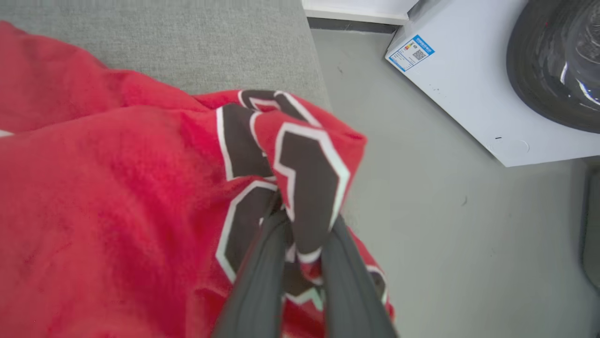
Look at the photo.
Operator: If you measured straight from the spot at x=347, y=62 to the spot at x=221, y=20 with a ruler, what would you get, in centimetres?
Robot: 53.4
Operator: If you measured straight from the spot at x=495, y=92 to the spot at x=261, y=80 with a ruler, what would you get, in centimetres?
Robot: 71.9
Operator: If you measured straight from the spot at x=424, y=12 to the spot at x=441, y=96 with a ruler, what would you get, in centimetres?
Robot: 25.0
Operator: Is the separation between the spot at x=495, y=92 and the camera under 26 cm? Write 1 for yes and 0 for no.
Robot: 0
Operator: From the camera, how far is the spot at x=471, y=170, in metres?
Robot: 0.717
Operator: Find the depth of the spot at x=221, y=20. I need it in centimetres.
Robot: 17.2
